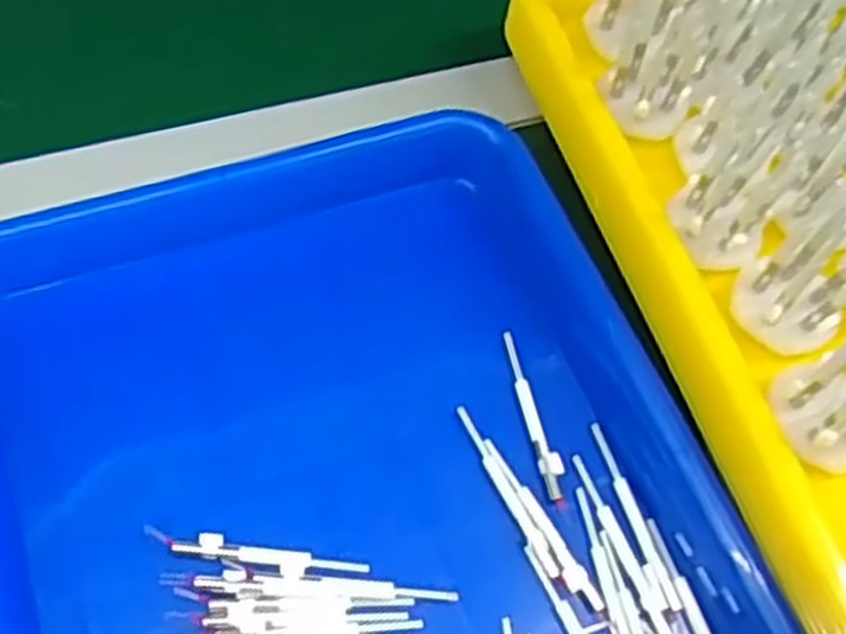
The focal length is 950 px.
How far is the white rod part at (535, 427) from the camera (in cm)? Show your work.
Endpoints: (503, 334), (562, 499)
Real size: about 6.6 cm
Size in pixels = sqrt((562 - 503)^2 + (499 - 334)^2) = 175 px
Distance from the camera = focal length * real size / size in pixels = 950 * 6.6 / 175 = 35.8 cm
